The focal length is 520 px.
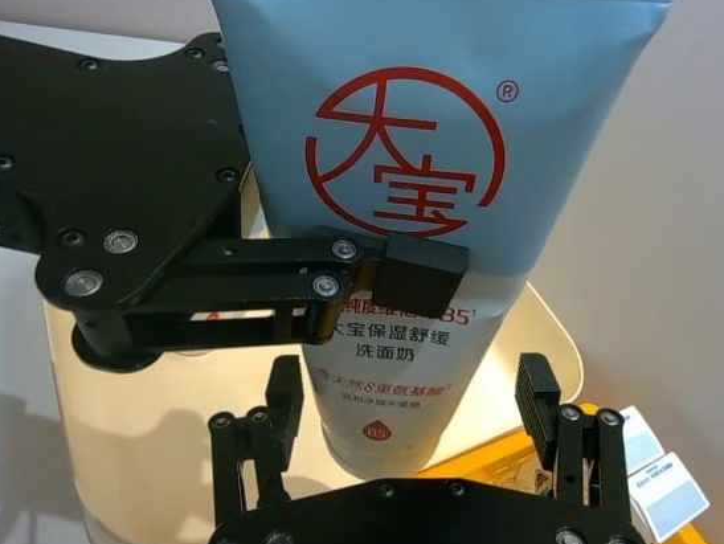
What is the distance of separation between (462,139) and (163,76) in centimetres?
7.9

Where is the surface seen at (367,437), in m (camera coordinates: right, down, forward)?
(0.002, 0.058, 0.184)

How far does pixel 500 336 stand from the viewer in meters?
0.46

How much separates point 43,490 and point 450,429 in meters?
0.27

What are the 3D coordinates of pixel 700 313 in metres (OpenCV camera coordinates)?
(0.218, 0.026, 0.326)

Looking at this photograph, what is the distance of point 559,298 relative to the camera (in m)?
0.42

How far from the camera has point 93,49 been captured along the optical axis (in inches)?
23.43

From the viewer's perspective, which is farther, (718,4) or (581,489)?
(718,4)

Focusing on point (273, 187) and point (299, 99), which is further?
point (273, 187)

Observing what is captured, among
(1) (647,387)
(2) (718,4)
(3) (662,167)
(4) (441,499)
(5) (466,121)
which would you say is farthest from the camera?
(1) (647,387)

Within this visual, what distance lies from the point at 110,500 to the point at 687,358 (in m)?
0.37

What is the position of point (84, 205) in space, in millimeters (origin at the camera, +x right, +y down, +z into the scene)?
(-54, -13, 103)

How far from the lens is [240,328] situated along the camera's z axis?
0.12 m

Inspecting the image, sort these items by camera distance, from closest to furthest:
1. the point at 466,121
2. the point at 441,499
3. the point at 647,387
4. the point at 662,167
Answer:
the point at 466,121
the point at 441,499
the point at 662,167
the point at 647,387

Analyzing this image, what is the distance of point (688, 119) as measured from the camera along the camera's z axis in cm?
31.8

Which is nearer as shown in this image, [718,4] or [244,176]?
[244,176]

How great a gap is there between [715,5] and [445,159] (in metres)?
0.31

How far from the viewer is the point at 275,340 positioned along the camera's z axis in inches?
4.65

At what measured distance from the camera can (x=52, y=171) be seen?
0.349 ft

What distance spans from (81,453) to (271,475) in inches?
9.09

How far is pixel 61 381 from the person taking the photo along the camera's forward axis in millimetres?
268

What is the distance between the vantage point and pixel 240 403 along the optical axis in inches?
14.36

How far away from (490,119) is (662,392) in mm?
340
